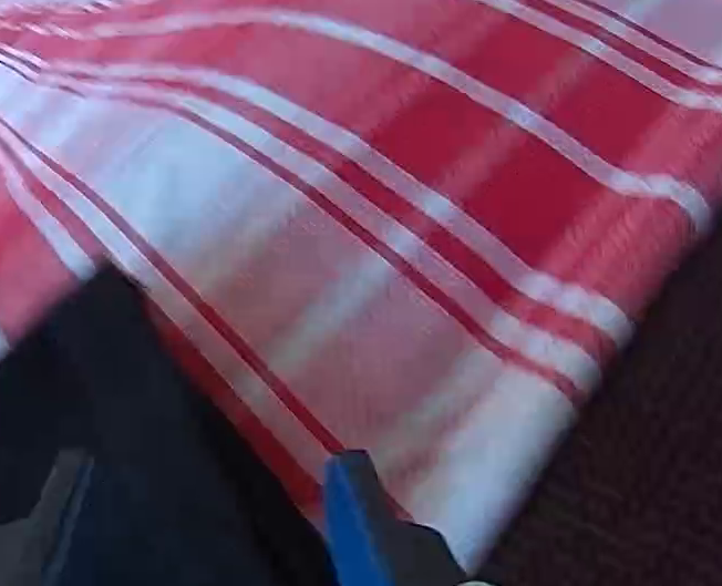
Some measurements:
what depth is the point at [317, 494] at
15.3 cm or so.
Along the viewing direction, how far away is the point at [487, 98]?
20.1 cm.
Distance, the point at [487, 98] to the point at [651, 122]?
I get 5.1 cm.
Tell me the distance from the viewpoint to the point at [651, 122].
18.3 cm or so.
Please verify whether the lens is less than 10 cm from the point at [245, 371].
No
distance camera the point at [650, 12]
It's roughly 20.8 cm from the lens.
